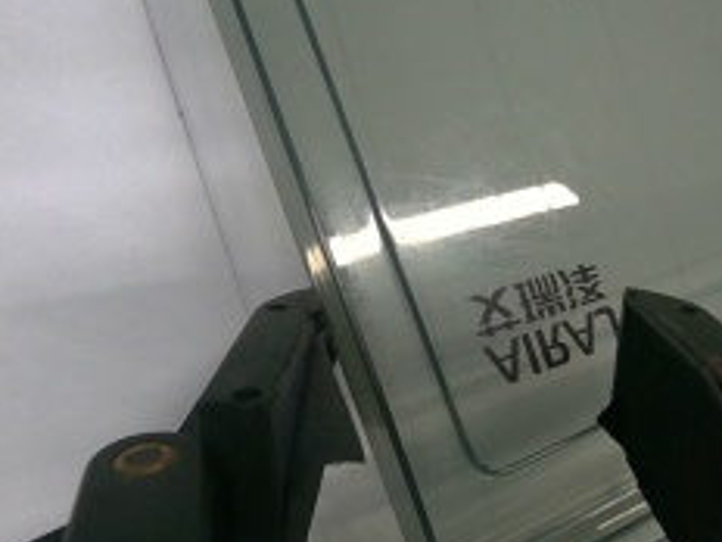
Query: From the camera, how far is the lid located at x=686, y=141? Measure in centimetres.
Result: 14.7 centimetres
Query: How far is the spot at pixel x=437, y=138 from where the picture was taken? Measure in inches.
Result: 4.9 inches
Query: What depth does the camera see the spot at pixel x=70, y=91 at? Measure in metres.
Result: 0.107 metres
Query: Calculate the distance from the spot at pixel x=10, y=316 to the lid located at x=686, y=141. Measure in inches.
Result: 5.4 inches
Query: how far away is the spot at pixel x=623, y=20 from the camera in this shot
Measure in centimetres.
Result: 14.5 centimetres
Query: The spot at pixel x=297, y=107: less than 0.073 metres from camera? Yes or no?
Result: No
